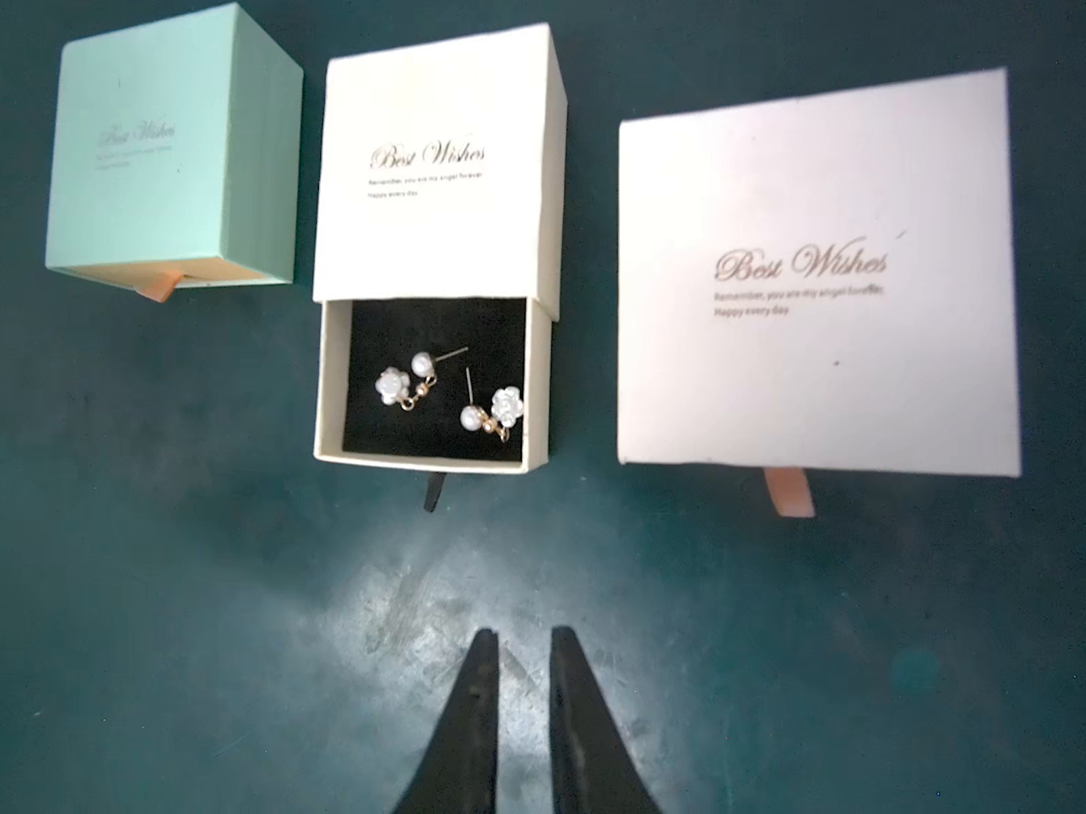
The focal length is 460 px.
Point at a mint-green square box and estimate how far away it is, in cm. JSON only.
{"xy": [166, 140], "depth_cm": 18.2}
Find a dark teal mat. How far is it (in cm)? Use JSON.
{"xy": [95, 598], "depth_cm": 22.6}
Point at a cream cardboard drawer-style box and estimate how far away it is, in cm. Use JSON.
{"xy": [438, 161], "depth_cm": 15.1}
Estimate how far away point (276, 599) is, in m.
0.200
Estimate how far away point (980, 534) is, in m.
0.139
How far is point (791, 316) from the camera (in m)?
0.123
